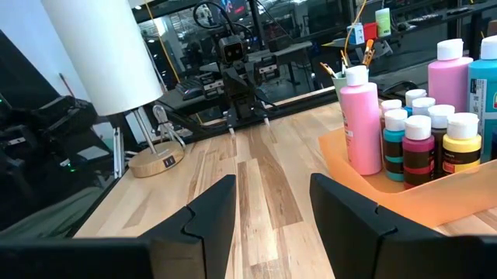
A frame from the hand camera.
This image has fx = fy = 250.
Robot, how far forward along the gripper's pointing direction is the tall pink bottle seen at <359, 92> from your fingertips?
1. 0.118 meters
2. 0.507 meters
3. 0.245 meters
3. 0.245 meters
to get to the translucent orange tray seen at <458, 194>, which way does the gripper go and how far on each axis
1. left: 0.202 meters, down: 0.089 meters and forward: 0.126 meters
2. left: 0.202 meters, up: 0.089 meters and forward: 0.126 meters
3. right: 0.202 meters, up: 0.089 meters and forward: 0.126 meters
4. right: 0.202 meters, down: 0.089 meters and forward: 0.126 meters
4. right: 0.202 meters, down: 0.089 meters and forward: 0.126 meters
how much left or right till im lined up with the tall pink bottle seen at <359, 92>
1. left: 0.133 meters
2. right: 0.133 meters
2. right: 0.133 meters
